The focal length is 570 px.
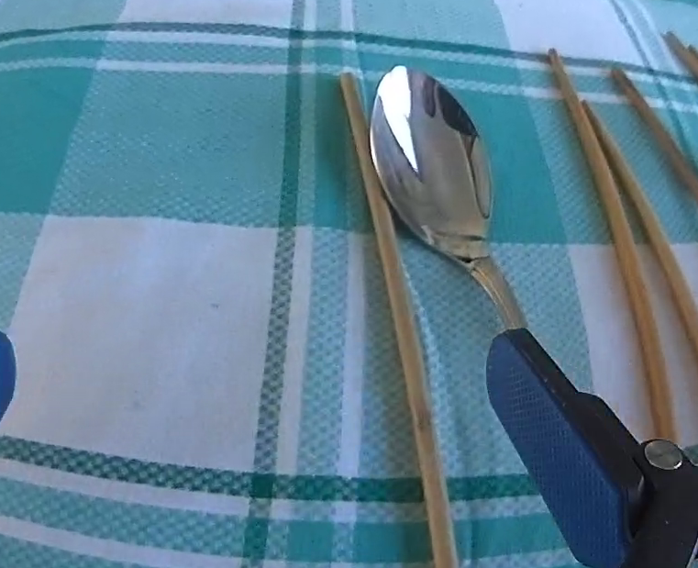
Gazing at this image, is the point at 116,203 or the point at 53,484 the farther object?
the point at 116,203

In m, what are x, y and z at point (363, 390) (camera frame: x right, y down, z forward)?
(0.005, 0.029, 0.155)

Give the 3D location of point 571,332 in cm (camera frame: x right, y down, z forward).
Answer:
(7.1, 1.8, 17.1)

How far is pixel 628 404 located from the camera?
0.162 metres

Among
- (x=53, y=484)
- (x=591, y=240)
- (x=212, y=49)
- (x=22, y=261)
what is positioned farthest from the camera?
(x=212, y=49)

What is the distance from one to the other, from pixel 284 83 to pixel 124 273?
3.78 inches

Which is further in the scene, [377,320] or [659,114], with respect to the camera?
[659,114]

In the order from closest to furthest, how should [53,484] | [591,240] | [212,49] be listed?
[53,484] < [591,240] < [212,49]

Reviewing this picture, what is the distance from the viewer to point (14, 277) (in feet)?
0.506

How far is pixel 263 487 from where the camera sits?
139 millimetres

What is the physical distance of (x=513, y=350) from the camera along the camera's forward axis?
4.29 inches

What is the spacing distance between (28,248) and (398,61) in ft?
0.519

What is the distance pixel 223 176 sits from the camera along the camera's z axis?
0.182 metres

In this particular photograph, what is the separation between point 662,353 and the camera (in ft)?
0.557

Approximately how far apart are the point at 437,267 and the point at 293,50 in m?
0.108

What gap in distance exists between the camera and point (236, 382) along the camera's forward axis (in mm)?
152

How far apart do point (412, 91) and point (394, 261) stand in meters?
0.055

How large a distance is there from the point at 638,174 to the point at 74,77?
0.758ft

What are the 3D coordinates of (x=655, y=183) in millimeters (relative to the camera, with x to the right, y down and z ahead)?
(126, -33, 204)

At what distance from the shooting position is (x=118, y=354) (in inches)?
5.89

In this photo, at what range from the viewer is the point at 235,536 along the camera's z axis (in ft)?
0.435

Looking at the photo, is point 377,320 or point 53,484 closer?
point 53,484

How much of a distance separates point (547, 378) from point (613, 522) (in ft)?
0.105
